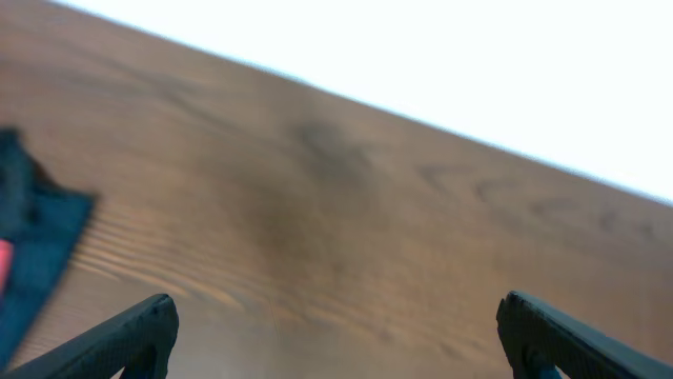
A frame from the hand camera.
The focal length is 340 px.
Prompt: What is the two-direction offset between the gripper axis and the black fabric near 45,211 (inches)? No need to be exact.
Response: left: 12 and down: 4

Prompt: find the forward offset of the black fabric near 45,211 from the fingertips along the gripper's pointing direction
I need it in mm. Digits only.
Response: 230

